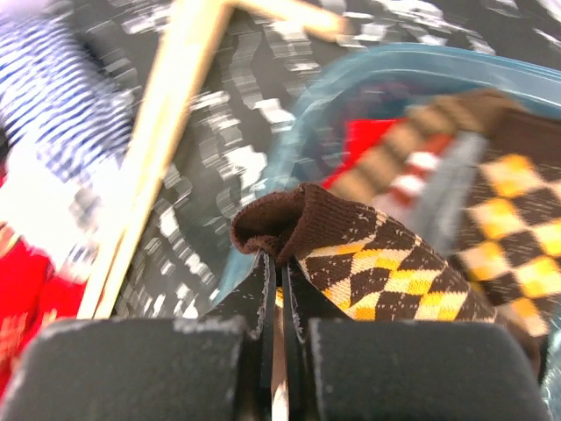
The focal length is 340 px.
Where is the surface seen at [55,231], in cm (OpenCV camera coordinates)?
(-22.3, 1.6, 33.1)

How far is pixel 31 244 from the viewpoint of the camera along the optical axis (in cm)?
34.3

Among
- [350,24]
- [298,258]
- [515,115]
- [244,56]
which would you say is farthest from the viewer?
[244,56]

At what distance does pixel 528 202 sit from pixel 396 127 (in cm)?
9.9

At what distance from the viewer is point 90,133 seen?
366 mm

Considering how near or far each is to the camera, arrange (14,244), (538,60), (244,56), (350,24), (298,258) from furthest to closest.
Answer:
1. (14,244)
2. (244,56)
3. (350,24)
4. (538,60)
5. (298,258)

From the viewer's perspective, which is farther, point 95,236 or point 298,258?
point 95,236

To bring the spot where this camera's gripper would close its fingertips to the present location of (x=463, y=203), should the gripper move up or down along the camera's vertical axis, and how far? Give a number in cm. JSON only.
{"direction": "up", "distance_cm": 2.6}

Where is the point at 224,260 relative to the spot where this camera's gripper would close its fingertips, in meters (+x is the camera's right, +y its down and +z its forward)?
(-0.062, 0.031, 0.220)

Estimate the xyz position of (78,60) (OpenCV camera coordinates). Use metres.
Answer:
(-0.243, -0.182, 0.401)

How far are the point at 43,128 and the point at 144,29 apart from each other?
0.162 meters

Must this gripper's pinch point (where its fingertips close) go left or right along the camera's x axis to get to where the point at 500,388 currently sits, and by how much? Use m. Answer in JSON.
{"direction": "right", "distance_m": 0.020}

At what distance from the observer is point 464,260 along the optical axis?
0.699ft

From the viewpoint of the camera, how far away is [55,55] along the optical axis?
392 millimetres

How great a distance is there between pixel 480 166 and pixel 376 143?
0.077 meters

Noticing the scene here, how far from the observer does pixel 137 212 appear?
0.392 meters

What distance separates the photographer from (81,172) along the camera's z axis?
0.342 m

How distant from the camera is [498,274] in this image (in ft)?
0.687

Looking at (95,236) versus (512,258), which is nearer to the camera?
(512,258)

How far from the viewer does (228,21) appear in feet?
1.148

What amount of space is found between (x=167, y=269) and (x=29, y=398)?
1.297ft

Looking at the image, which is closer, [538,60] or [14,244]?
[538,60]

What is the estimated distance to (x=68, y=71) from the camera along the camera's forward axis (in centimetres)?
38.9

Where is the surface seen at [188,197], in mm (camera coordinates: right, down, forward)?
(-108, -18, 385)

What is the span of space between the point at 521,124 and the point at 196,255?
1.042 ft

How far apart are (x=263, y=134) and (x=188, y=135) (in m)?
0.095

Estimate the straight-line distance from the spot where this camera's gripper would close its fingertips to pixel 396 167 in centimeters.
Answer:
13.8
